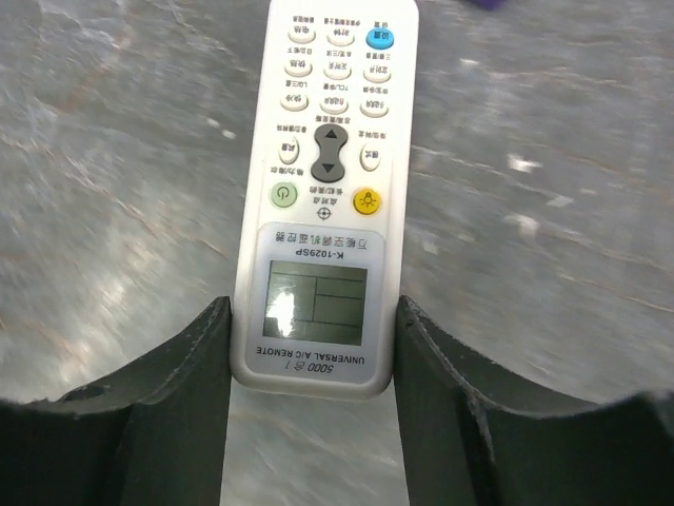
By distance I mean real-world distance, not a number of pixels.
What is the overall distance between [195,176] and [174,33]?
2.16 inches

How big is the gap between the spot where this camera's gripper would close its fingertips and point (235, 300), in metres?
0.028

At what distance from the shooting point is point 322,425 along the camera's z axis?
17.5cm

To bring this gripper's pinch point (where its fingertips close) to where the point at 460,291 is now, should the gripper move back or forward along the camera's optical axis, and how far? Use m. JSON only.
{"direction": "forward", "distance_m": 0.035}

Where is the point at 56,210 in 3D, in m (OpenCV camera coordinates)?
(-0.103, -0.016, 0.162)

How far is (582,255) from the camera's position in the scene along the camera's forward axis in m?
0.192

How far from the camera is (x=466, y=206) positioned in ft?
0.607

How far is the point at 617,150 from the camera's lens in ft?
0.640

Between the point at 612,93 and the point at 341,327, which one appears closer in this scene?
the point at 341,327

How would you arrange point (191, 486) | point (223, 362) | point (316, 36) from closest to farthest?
point (191, 486), point (223, 362), point (316, 36)

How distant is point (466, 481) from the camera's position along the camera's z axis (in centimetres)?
7.6

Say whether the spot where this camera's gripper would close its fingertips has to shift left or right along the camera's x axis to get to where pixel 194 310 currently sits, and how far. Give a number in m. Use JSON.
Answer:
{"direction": "left", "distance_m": 0.046}

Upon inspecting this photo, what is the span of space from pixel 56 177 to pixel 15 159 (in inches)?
0.62

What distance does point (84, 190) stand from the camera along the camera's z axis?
0.537ft

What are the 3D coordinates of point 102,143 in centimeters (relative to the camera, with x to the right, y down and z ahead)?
(-8.7, -4.0, 16.5)

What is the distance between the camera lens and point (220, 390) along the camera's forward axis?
119mm

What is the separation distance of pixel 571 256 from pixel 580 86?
0.071 meters

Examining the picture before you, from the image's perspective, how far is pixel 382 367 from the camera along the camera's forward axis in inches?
5.14

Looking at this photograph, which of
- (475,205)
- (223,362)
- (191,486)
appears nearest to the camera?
(191,486)

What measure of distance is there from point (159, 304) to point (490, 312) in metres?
0.129

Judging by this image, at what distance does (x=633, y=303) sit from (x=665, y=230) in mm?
34

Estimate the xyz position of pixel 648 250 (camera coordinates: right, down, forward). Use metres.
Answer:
(0.132, -0.001, 0.197)

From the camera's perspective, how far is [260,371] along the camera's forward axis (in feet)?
0.424

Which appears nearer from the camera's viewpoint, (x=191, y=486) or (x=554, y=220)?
(x=191, y=486)

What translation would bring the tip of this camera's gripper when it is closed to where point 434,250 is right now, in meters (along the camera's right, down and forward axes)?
(0.046, -0.018, 0.034)

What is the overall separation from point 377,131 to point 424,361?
72mm

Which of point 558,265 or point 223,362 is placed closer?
point 223,362
